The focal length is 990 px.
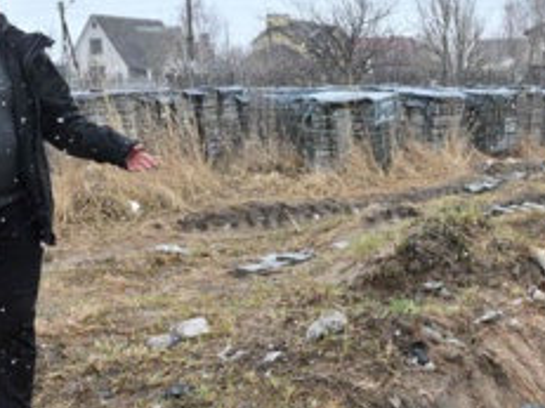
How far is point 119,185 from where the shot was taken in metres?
10.9

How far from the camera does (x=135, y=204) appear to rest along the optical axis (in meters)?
10.6

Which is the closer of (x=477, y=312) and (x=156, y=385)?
(x=156, y=385)

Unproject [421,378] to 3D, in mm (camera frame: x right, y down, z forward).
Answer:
(690, 818, 4560)

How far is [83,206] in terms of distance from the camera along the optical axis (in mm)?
10308

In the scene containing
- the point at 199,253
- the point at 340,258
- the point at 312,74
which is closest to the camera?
the point at 340,258

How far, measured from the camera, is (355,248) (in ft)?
23.0

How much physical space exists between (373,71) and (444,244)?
24.7 metres

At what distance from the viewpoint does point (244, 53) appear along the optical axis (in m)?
47.3

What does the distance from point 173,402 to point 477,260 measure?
258cm

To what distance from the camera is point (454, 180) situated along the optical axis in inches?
525

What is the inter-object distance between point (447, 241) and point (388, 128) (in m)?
7.55

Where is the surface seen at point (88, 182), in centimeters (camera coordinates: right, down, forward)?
(-183, -20, 1074)

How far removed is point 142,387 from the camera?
4511mm

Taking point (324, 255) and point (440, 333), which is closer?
point (440, 333)

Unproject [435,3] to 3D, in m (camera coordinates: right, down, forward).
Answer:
(5.56, -6.85, 33.88)

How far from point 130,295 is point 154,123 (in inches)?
250

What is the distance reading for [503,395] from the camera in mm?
4923

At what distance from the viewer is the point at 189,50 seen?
3335 centimetres

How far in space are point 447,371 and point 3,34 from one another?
2441 millimetres

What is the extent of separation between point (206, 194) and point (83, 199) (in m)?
1.51

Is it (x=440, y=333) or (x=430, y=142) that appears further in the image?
(x=430, y=142)

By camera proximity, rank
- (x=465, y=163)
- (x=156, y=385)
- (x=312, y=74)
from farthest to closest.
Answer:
(x=312, y=74), (x=465, y=163), (x=156, y=385)
